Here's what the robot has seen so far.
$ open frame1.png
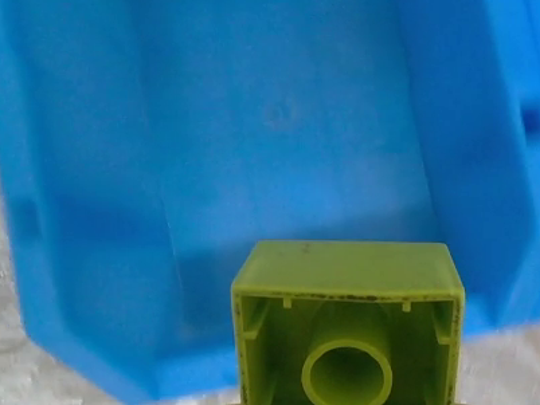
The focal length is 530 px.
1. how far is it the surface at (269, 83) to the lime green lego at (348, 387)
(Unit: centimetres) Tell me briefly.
Best guess: 20.1 cm.
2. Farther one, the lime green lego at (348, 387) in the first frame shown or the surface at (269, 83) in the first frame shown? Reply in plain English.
Looks like the surface at (269, 83) in the first frame shown.
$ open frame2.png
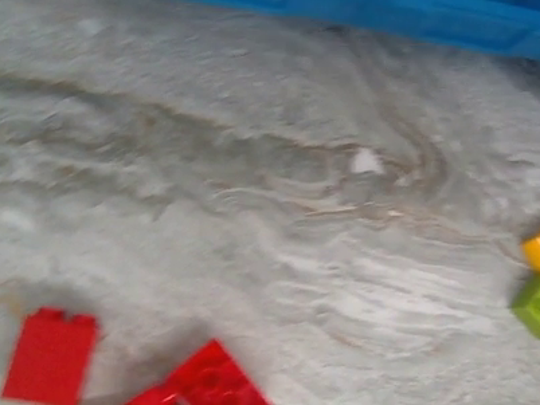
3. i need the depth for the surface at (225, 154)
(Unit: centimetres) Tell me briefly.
31.9 cm or so.
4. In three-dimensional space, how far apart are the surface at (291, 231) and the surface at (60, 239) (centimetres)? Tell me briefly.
Just about 12.4 cm.
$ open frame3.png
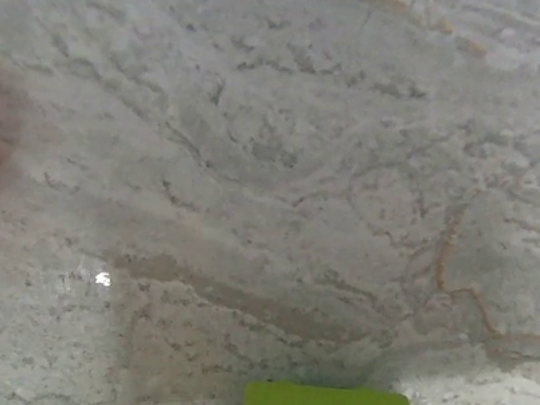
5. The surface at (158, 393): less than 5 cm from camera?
No.
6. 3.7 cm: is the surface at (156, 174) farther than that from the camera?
Yes.
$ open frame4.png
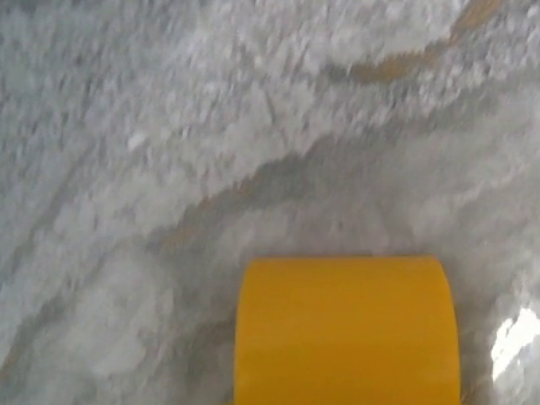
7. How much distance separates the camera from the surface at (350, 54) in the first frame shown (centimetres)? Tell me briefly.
About 25.7 cm.
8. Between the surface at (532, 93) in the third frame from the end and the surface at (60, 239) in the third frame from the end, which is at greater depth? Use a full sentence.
The surface at (532, 93) in the third frame from the end is the farther one.
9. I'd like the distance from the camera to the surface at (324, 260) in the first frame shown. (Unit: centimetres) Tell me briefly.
About 7.9 cm from the camera.
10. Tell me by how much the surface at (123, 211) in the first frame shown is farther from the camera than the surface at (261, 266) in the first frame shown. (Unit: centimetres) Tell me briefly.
The gap is 12.5 cm.
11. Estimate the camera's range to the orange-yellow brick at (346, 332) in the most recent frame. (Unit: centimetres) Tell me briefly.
That's 7.0 cm.
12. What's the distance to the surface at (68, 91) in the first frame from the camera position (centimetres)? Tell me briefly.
Somewhere near 17.9 cm.
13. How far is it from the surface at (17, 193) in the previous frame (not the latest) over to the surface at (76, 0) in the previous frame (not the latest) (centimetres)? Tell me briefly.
The distance is about 3.2 cm.
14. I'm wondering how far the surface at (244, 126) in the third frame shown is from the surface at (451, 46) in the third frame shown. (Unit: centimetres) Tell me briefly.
It comes to 3.6 cm.
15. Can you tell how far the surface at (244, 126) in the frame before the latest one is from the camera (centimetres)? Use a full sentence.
The camera is 8.8 cm from the surface at (244, 126) in the frame before the latest one.
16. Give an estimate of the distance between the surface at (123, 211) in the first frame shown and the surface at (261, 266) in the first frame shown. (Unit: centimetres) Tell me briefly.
About 13.6 cm apart.
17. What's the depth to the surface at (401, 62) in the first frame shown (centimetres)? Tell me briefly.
Estimated at 25.5 cm.
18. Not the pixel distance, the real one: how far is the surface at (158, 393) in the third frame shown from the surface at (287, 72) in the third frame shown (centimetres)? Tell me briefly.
Just about 6.5 cm.
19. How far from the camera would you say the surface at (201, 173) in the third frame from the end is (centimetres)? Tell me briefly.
Depth: 31.3 cm.
